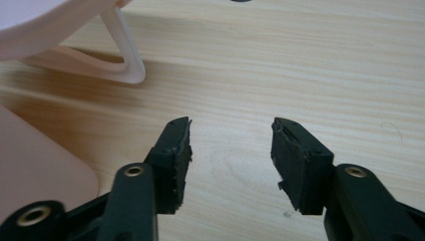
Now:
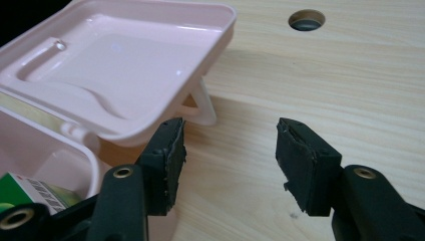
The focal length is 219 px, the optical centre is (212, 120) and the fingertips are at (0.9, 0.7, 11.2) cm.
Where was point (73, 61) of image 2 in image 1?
out of view
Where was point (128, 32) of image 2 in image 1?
out of view
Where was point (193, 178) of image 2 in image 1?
[122, 142]
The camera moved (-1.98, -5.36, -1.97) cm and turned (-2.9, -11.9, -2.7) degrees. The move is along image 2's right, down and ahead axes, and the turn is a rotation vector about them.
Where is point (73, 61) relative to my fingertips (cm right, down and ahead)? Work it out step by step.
In image 1: out of view, so can't triangulate
Depth ≈ 23.5 cm
Right of the camera = (x - centre x) · depth / focal length = (73 - 212) · 23.5 / 219 = -14.9 cm
Down from the camera = (y - centre y) · depth / focal length = (61 - 120) · 23.5 / 219 = -6.3 cm
Offset = (right, down, depth) - fingertips = (-14.9, -6.3, 23.5) - (0.9, 0.7, 11.2) = (-15.8, -7.0, 12.3) cm
Is that point where the fingertips would close? no
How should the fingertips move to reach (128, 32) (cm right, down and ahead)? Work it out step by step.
In image 1: out of view, so can't triangulate
Depth ≈ 24.5 cm
Right of the camera = (x - centre x) · depth / focal length = (128 - 212) · 24.5 / 219 = -9.4 cm
Down from the camera = (y - centre y) · depth / focal length = (32 - 120) · 24.5 / 219 = -9.8 cm
Offset = (right, down, depth) - fingertips = (-9.4, -9.8, 24.5) - (0.9, 0.7, 11.2) = (-10.3, -10.5, 13.3) cm
Is that point where the fingertips would close? no
